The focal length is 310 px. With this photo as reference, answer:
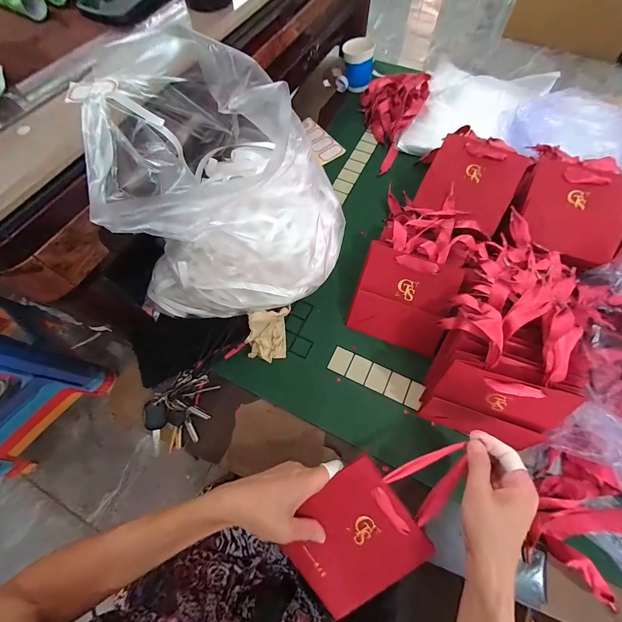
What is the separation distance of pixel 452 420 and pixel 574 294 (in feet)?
0.93

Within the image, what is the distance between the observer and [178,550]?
322 mm

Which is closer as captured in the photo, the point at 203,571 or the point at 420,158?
the point at 203,571

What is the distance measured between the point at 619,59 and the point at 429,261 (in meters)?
2.06

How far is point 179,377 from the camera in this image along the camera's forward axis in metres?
0.48

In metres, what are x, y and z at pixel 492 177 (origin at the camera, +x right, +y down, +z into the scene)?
(0.297, -0.218, 0.512)

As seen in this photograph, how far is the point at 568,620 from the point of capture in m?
0.36

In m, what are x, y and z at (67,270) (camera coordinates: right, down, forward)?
(-0.284, -0.047, 0.365)

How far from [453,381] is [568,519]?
0.23 metres

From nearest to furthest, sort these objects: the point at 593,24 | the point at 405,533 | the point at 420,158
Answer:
the point at 405,533
the point at 420,158
the point at 593,24

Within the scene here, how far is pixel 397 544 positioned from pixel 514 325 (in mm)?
276

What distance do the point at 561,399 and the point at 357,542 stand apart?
28.0 cm

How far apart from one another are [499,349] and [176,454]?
857 mm

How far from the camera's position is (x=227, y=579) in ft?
1.37

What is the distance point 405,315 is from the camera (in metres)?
0.48

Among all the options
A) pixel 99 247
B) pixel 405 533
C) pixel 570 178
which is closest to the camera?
pixel 405 533

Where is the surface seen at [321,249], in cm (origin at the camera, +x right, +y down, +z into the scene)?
(1.3, -7.8, 39.8)

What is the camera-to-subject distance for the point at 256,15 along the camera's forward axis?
447 mm

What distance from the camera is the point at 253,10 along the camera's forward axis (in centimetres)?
44.3

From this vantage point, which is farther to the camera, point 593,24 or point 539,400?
point 593,24

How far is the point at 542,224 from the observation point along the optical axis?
0.49m

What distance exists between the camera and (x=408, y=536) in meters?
0.34

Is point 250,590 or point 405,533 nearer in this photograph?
point 405,533
